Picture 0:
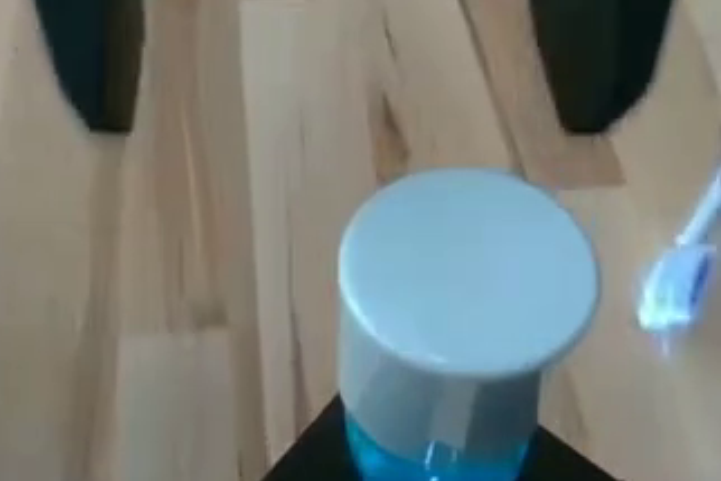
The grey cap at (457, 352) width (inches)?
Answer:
about 0.8 inches
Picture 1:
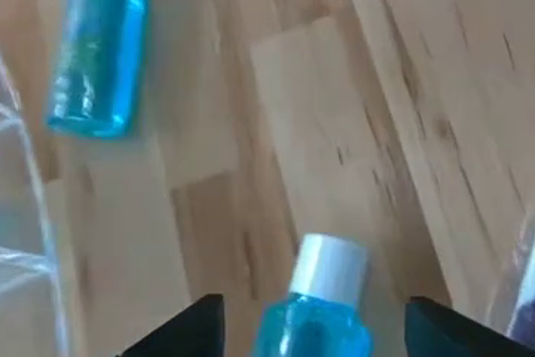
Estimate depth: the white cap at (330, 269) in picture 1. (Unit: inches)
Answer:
about 6.0 inches
